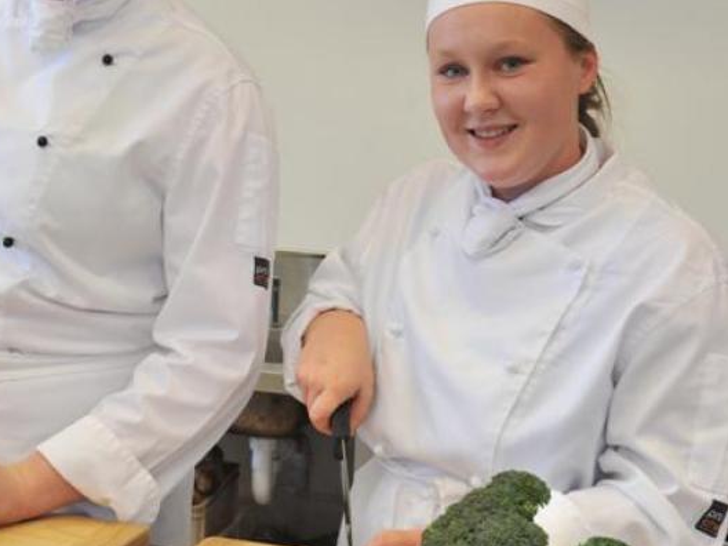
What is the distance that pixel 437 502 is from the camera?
131cm

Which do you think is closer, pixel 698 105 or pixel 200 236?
pixel 200 236

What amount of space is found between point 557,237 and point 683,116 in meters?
1.27

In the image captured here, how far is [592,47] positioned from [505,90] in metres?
0.14

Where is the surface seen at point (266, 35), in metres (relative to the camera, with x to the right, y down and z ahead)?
(-0.19, -0.47, 2.70)

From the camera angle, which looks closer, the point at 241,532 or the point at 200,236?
the point at 200,236

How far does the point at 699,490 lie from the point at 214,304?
488 mm

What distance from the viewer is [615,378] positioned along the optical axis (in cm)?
126

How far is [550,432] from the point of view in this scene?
49.6 inches

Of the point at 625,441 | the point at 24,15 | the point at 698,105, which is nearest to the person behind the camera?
the point at 625,441

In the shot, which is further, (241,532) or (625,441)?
(241,532)

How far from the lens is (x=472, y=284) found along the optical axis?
1.35m

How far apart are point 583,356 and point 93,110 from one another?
55 cm

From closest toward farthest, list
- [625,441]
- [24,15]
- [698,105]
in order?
1. [625,441]
2. [24,15]
3. [698,105]

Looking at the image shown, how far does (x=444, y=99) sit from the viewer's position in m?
1.27

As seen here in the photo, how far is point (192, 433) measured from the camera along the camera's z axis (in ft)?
4.47

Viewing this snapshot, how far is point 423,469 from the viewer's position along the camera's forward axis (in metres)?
1.34

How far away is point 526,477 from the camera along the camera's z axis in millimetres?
1076

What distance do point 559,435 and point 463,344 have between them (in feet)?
0.43

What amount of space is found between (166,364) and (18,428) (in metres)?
0.20

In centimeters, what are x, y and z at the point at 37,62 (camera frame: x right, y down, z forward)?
(-35, -23, 145)

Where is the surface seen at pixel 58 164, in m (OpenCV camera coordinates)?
(-0.31, -0.11, 1.37)

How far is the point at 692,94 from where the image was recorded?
2.49m
